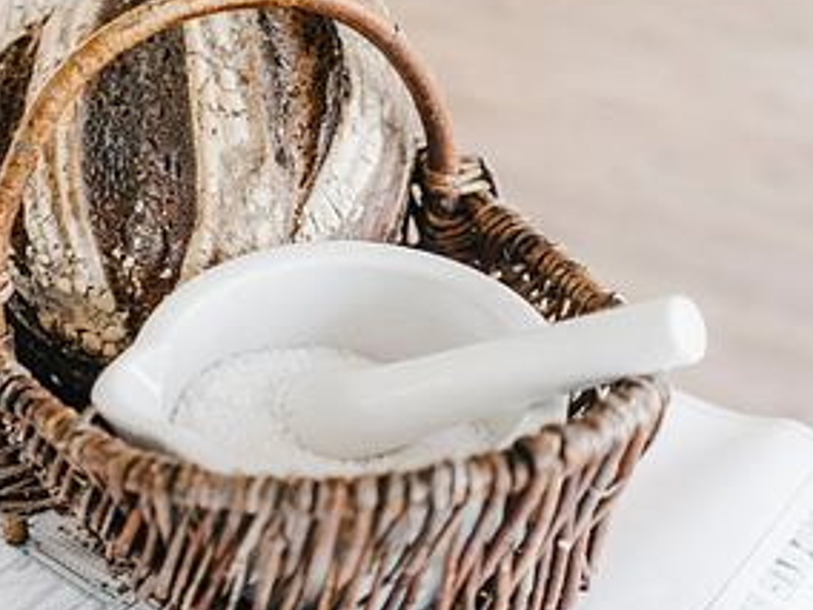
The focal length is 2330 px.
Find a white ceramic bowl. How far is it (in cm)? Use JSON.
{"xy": [304, 316], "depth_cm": 87.2}
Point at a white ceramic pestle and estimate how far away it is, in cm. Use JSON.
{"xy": [488, 376], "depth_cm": 78.8}
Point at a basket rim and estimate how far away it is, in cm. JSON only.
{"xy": [173, 473], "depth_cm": 76.0}
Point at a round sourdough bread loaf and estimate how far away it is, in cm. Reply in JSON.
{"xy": [173, 110], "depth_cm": 89.3}
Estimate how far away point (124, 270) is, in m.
0.882
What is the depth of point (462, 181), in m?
0.922
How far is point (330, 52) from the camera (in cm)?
91.3
